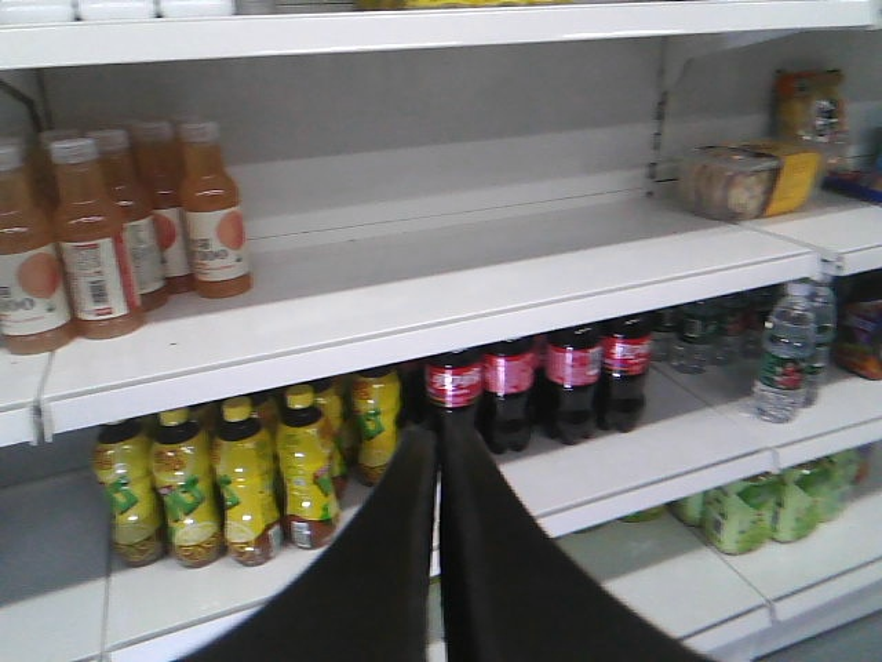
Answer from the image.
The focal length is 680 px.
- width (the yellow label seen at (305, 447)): 5.5 cm
